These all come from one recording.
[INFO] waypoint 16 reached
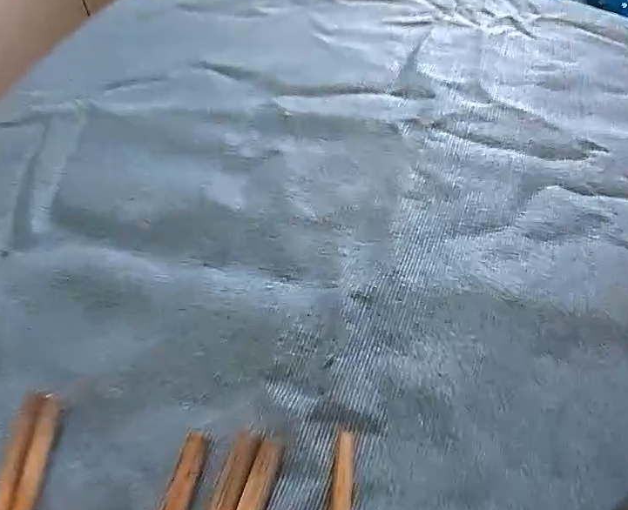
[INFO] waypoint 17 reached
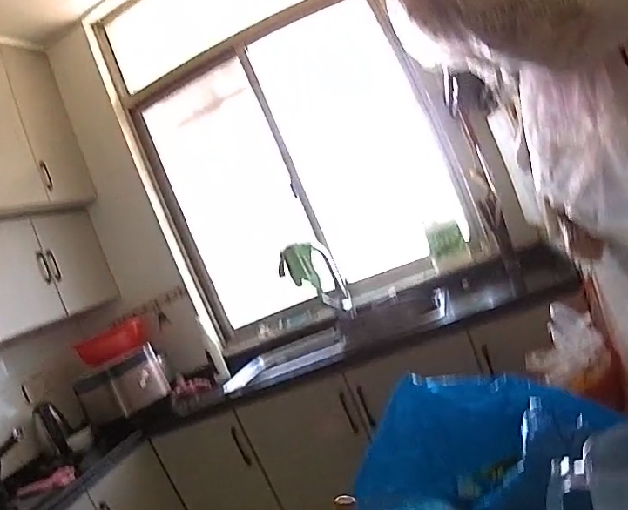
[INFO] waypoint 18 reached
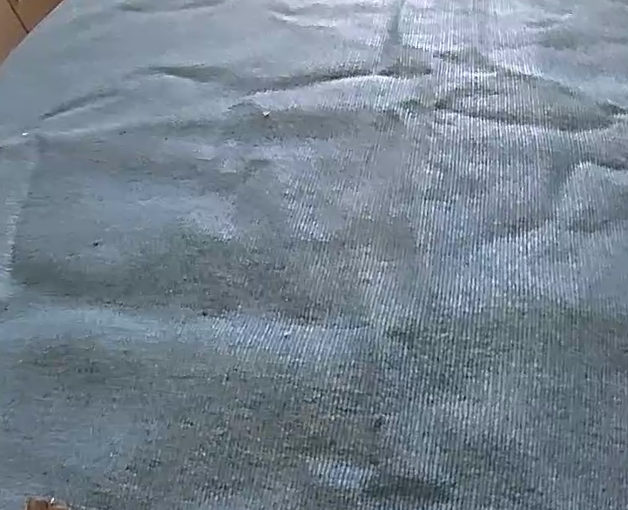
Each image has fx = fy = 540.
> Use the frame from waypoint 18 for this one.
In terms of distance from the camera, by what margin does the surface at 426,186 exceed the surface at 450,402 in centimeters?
Estimated 4.7 cm.
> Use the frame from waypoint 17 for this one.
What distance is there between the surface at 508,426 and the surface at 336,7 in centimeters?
Straight line: 183.8 cm.
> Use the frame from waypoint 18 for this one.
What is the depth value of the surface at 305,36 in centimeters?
Estimated at 25.9 cm.
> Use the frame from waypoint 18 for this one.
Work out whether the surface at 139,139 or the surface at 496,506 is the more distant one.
The more distant is the surface at 139,139.
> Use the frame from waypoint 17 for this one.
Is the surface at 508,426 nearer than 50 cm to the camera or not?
no
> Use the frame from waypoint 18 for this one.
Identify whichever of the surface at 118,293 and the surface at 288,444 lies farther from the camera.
Probably the surface at 118,293.
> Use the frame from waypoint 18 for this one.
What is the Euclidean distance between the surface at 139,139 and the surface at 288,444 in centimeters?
That's roughly 15.8 cm.
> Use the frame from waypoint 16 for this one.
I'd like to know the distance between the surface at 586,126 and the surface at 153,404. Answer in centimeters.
Best guess: 23.4 cm.
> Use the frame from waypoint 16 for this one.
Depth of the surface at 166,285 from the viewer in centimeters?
The surface at 166,285 sits about 19.8 cm away.
